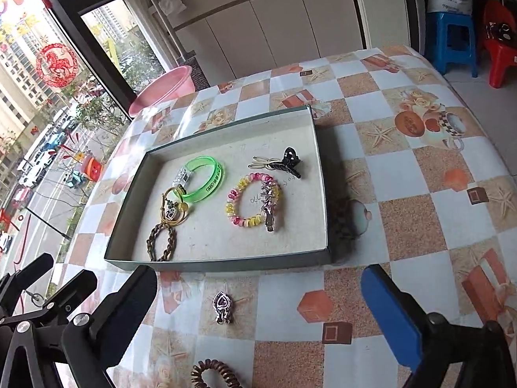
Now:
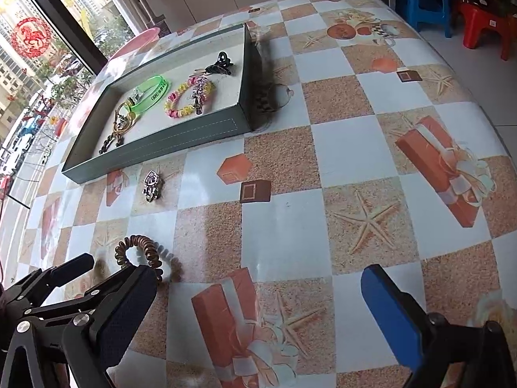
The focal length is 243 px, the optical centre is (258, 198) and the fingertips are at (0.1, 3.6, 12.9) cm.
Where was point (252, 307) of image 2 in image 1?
out of view
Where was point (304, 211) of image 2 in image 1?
[382, 354]
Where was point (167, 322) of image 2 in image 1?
out of view
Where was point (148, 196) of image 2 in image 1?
[219, 319]
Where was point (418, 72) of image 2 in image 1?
[485, 190]
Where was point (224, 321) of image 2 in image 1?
out of view
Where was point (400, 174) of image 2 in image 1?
[461, 315]
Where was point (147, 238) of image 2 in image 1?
[224, 365]
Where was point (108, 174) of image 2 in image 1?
[161, 272]
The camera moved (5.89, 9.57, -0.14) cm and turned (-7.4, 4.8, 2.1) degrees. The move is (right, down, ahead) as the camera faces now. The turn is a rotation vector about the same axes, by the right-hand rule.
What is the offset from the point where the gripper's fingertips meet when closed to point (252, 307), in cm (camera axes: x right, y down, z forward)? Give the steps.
Same point in image 1: out of view, so can't triangulate
Estimated depth ≈ 15.7 cm
Right of the camera ≈ -0.4 cm
Down from the camera ≈ 7.5 cm
Offset = (right, down, depth) - fingertips = (-0.4, 7.5, 15.7) - (0.1, 3.6, 12.9) = (-0.5, 3.9, 2.8) cm
Between the fingers? no
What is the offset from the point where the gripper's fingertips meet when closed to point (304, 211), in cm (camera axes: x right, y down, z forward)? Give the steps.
Same point in image 1: (382, 354)
Lens distortion: too large to triangulate
Estimated depth ≈ 17.7 cm
Right of the camera = (x - centre x) * depth / focal length = (304 - 258) * 17.7 / 243 = 3.4 cm
Down from the camera = (y - centre y) * depth / focal length = (211 - 198) * 17.7 / 243 = 0.9 cm
Offset = (right, down, depth) - fingertips = (3.4, 0.9, 17.7) - (0.1, 3.6, 12.9) = (3.3, -2.7, 4.8) cm
Between the fingers? no
